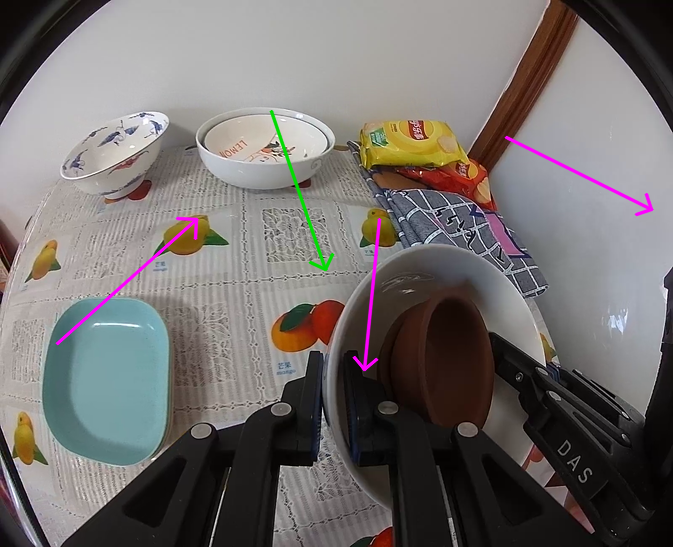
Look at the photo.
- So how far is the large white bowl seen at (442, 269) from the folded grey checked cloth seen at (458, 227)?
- Somewhere around 0.267 meters.
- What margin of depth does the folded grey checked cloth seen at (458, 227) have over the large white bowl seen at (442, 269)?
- by 0.217 meters
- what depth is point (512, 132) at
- Point (512, 132) sits about 0.424 meters away.
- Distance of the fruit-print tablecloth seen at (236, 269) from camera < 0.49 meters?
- yep
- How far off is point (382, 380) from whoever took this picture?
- I'd say 0.101 meters.
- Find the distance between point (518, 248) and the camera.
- Close to 0.373 meters.
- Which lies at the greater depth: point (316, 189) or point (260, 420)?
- Probably point (316, 189).
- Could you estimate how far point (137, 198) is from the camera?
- That's 0.272 meters.
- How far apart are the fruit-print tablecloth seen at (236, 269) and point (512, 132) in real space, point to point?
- The distance is about 0.672 meters.
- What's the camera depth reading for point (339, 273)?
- About 0.290 meters from the camera.
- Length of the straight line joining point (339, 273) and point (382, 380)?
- I get 0.198 meters.
